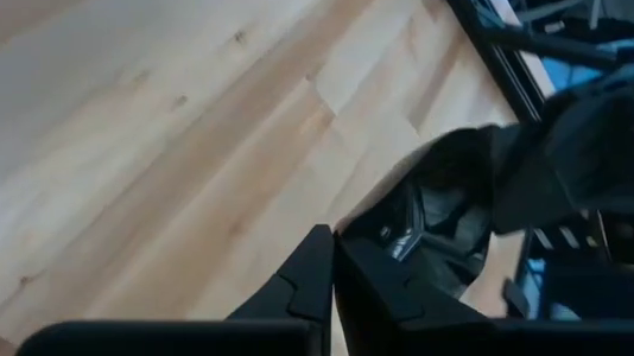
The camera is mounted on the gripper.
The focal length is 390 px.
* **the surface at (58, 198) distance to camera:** 0.20m
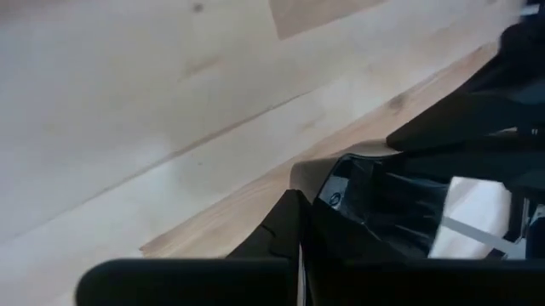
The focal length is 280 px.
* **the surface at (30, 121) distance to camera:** 0.14m
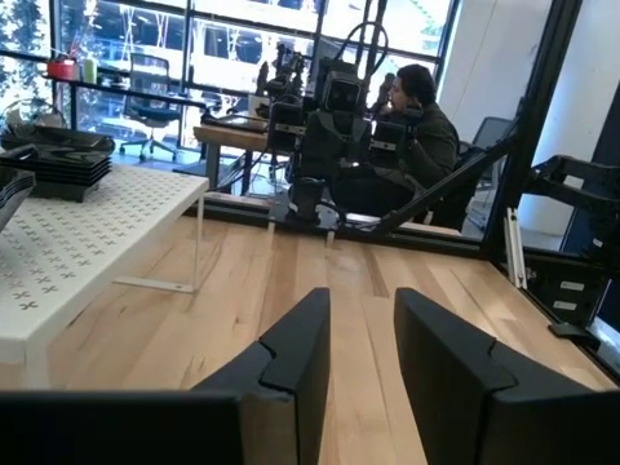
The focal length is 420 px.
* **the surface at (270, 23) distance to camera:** 4.09m
